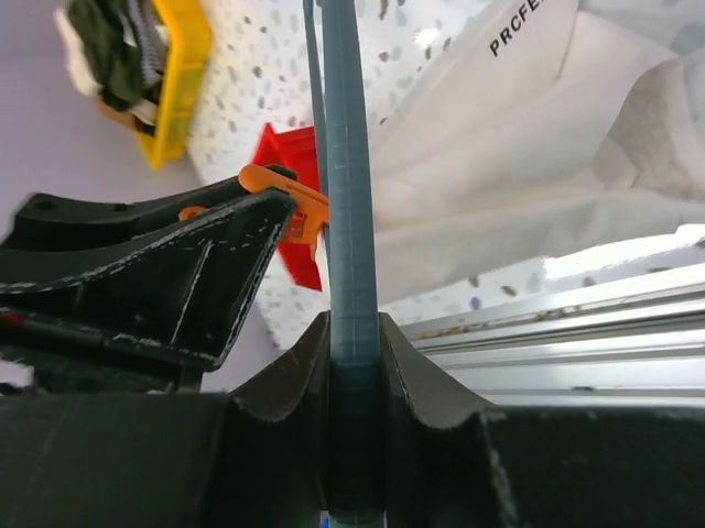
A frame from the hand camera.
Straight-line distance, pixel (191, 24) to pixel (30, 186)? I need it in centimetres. 45.1 cm
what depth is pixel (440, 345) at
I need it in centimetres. 46.8 cm
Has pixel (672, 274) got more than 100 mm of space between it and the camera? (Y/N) Y
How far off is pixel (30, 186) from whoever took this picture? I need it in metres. 0.775 m
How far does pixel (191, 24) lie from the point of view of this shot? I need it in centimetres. 58.7 cm
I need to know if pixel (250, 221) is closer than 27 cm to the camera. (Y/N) Y
